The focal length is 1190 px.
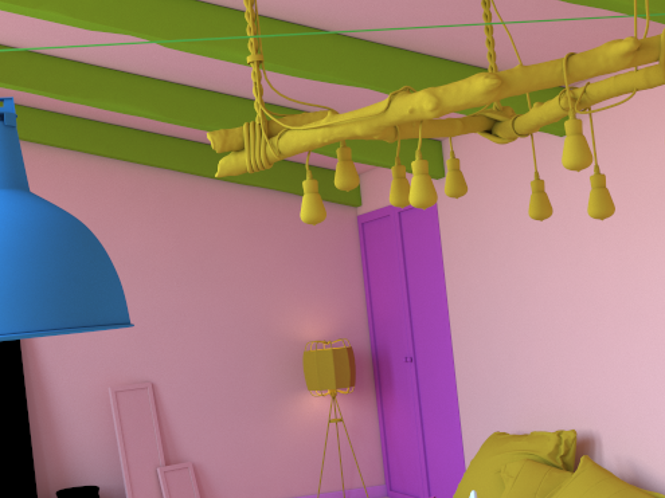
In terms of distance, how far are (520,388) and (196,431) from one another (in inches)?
125

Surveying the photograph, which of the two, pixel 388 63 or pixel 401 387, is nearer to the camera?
pixel 388 63

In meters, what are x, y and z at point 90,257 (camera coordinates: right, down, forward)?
(-0.48, 0.02, 2.36)

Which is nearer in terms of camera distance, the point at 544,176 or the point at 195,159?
the point at 544,176

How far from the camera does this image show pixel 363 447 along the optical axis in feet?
35.5

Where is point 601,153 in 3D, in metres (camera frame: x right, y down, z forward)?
(1.59, -0.56, 7.28)

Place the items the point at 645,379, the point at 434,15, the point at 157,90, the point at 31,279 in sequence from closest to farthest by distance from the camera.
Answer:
the point at 31,279
the point at 434,15
the point at 645,379
the point at 157,90

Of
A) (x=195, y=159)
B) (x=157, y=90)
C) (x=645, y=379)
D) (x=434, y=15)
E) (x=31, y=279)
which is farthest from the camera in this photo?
(x=195, y=159)

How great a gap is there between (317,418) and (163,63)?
154 inches

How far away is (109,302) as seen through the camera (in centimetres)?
236

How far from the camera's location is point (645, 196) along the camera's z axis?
6.90 m

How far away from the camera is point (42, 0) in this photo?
648 cm

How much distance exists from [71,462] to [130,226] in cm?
209

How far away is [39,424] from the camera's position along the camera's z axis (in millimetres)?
9837

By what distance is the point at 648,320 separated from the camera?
6.96 metres

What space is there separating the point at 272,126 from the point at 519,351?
163 inches

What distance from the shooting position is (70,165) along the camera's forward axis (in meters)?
10.1

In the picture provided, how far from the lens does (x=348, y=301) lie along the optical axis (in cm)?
1089

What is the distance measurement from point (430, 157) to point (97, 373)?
11.0 ft

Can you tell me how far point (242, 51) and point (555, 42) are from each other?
1.74m

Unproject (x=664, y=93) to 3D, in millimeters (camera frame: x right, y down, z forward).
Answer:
(1786, -840, 6684)

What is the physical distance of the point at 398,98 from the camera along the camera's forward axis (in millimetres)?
4293

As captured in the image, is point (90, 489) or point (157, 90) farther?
point (90, 489)
